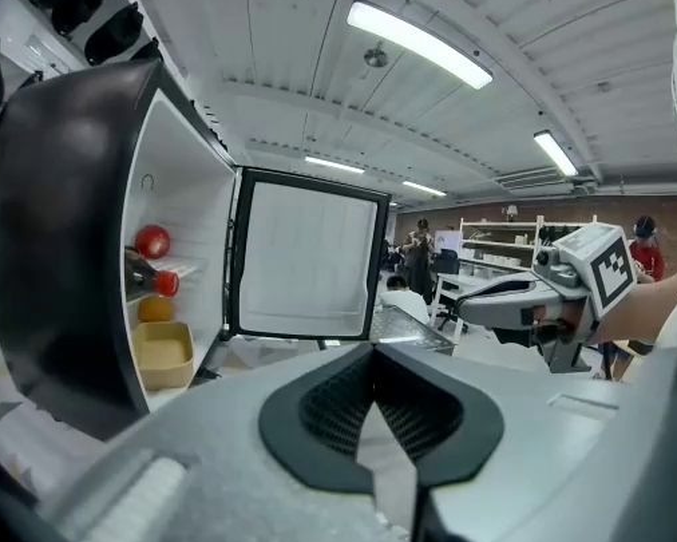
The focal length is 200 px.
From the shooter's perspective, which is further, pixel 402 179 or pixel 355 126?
pixel 402 179

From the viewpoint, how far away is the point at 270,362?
0.519 metres

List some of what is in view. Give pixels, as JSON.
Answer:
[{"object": "fridge", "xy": [60, 254]}]

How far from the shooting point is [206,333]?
19.34 inches

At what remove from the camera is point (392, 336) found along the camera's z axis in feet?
3.230

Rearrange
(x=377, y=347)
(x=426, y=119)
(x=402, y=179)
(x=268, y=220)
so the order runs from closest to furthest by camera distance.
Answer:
(x=377, y=347) < (x=268, y=220) < (x=426, y=119) < (x=402, y=179)

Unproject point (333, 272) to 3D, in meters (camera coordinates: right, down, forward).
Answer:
(-0.014, 0.004, 0.580)

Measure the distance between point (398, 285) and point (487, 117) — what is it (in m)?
2.541

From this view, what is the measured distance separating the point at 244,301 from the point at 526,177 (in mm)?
4685

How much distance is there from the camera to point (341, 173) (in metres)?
4.386

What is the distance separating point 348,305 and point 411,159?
4093mm

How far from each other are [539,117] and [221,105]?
4.484 meters

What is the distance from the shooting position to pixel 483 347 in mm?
2073

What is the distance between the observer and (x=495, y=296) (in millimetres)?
168

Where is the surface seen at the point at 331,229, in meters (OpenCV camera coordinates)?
(-0.022, -0.115, 0.555)

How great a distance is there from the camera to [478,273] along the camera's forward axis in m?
3.866

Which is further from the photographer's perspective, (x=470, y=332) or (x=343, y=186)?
(x=470, y=332)

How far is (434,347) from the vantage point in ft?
2.908
